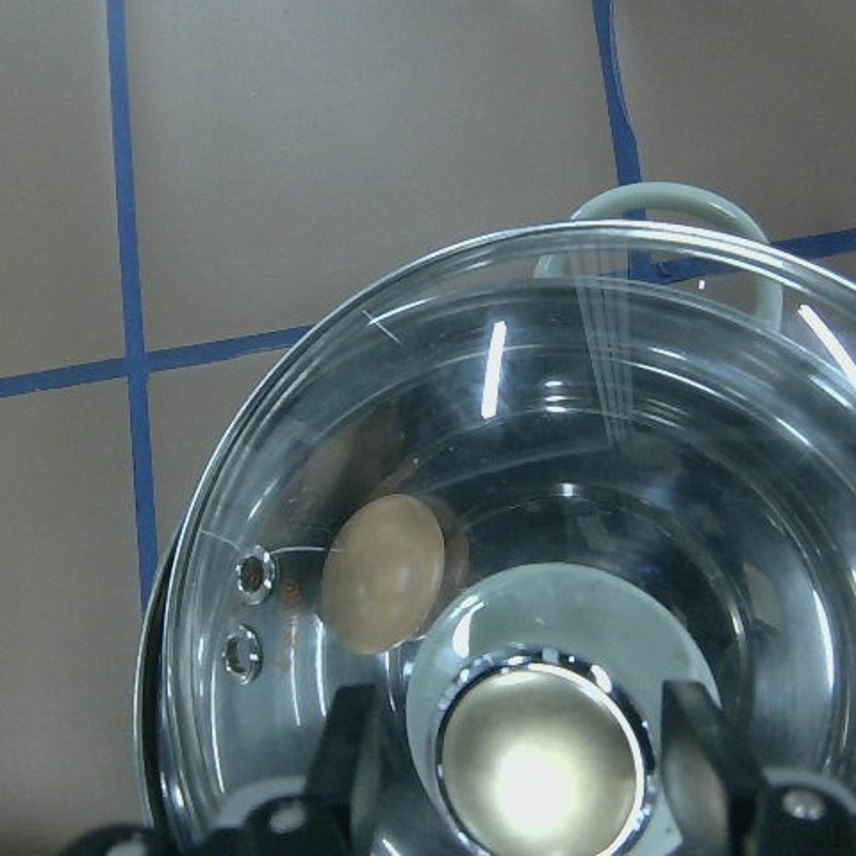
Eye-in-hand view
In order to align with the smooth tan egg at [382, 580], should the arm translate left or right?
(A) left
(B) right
A
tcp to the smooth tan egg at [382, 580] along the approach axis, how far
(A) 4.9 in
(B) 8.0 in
A
